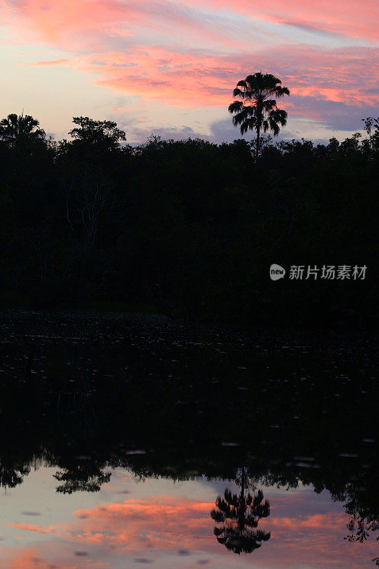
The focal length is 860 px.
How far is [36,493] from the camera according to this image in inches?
324

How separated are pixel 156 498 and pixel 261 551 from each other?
6.20ft

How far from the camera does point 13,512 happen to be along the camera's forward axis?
24.6 ft

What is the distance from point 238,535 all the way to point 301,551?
0.60m

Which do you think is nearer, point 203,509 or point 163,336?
point 203,509

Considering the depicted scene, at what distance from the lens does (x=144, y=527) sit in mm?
7224

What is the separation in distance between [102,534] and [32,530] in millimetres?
566

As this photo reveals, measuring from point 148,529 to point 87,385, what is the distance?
32.6ft

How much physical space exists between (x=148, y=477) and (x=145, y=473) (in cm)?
18

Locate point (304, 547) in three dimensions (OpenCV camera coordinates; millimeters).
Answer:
(909, 2077, 6808)

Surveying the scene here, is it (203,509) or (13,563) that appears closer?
(13,563)

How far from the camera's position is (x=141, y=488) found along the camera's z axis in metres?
8.70

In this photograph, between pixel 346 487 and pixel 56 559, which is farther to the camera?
pixel 346 487

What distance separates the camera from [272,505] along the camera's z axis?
8.22 metres

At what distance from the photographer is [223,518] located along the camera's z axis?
24.9 feet

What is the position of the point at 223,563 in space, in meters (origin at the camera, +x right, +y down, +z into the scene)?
(0.25, 2.03, 6.26)

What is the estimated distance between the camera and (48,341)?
96.7 feet

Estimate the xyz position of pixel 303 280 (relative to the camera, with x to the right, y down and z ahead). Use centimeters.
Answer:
(590, -18, 4433)

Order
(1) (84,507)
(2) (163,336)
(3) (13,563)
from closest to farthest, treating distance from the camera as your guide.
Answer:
(3) (13,563) < (1) (84,507) < (2) (163,336)

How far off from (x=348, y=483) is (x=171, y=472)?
6.36 feet

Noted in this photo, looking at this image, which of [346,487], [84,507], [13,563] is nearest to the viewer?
[13,563]

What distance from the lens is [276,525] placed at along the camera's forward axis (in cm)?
744

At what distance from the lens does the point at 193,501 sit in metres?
8.26
